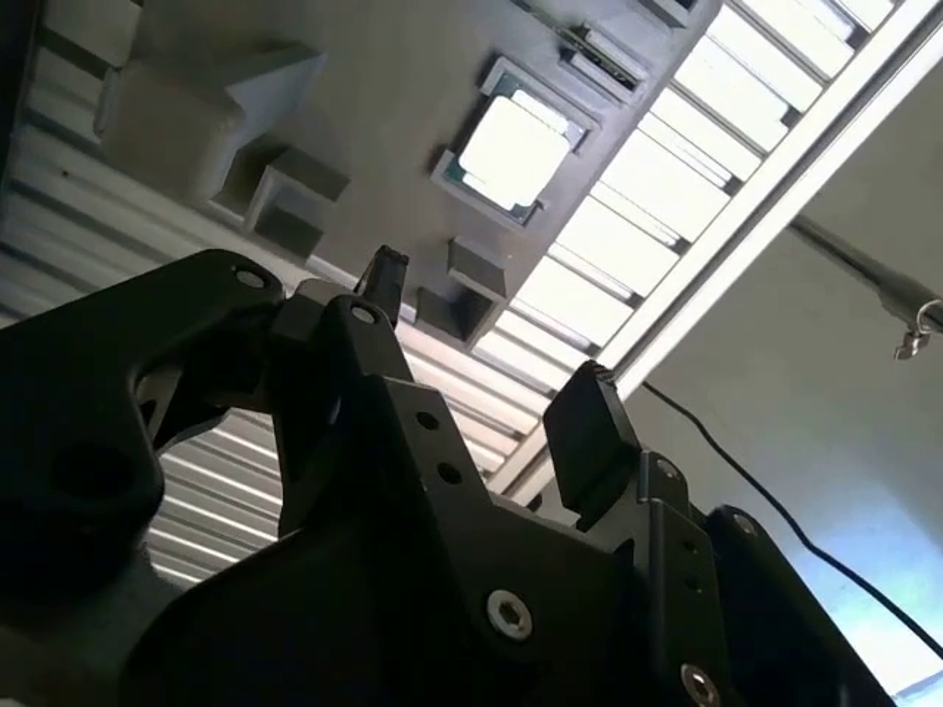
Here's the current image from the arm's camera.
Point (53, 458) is 10.2 inches above the table.
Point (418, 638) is 10.4 inches above the table.
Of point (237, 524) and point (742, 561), point (237, 524) is lower.
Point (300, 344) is 8.5 inches above the table.
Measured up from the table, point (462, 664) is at 10.6 inches.
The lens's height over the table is 11.9 inches.
